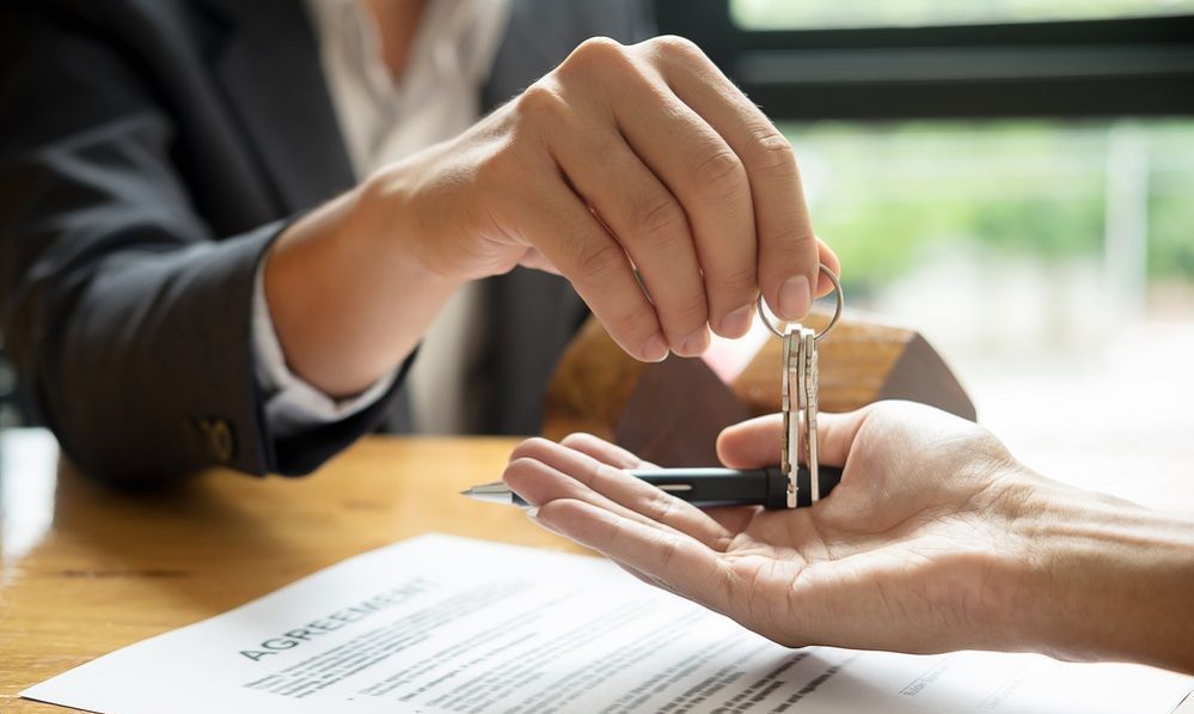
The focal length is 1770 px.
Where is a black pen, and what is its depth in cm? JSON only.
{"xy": [704, 487], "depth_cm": 53.9}
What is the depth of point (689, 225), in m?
0.522
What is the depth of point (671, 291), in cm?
52.4
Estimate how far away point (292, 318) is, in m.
0.668
